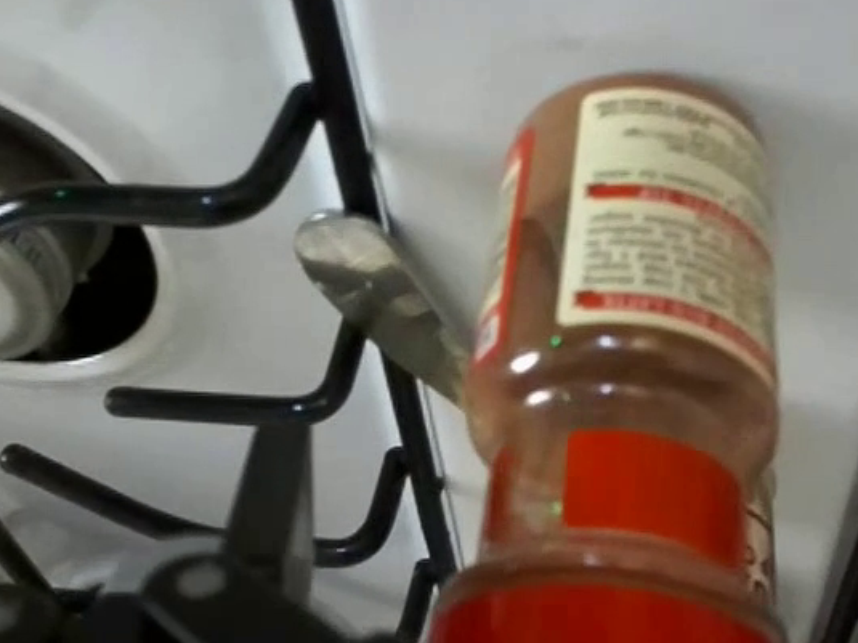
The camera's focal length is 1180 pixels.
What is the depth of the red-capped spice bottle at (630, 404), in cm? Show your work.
Actual size: about 4.2 cm
Edge pixels: (465, 410), (776, 399)
Size in pixels = sqrt((776 - 465)^2 + (410 - 399)^2) = 311 px
Distance = focal length * actual size / size in pixels = 1180 * 4.2 / 311 = 15.9 cm
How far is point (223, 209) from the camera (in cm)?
18.9
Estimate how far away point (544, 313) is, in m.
0.16
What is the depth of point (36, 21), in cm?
22.5
